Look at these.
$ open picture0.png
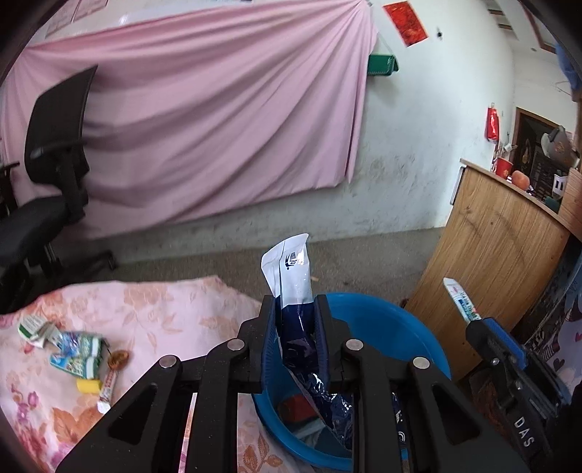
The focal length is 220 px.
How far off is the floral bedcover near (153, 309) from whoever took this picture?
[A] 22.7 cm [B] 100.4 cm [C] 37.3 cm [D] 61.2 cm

[A]

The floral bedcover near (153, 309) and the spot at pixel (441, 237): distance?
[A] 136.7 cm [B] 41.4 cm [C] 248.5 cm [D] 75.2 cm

[D]

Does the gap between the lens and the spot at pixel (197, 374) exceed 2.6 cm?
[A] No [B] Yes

[B]

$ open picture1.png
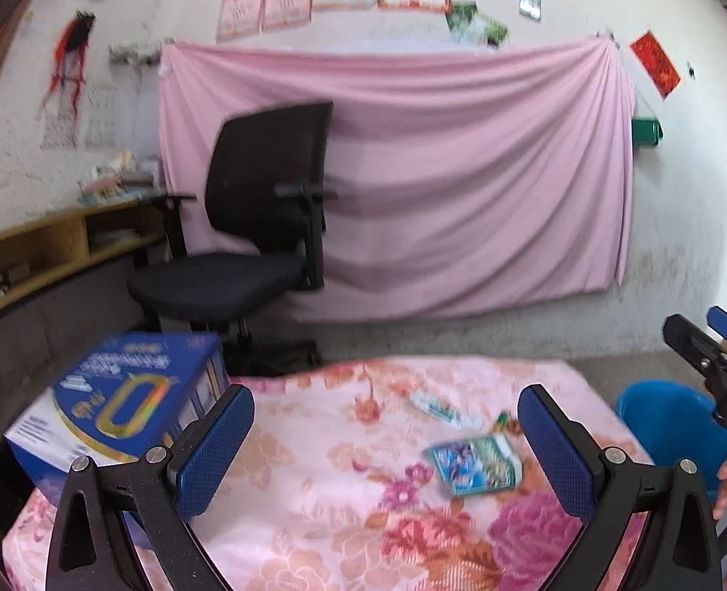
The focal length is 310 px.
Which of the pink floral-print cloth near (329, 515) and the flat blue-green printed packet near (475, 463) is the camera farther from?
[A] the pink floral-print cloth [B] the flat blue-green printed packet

[B]

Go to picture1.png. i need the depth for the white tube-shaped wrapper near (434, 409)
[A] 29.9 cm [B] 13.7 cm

[A]

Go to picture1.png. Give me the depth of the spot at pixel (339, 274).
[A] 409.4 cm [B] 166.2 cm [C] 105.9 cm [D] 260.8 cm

[C]

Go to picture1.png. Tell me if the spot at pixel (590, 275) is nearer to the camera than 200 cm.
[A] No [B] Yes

[B]

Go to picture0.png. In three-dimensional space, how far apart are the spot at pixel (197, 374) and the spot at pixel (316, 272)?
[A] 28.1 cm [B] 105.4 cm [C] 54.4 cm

[B]

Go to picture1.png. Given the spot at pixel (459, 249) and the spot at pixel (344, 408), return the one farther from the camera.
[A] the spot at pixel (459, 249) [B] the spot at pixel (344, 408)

[A]

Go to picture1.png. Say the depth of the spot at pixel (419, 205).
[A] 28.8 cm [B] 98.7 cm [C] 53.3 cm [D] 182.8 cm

[B]

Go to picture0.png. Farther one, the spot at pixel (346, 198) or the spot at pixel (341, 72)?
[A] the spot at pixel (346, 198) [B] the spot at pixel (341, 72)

[A]

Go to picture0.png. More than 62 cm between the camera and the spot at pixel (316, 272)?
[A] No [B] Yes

[B]

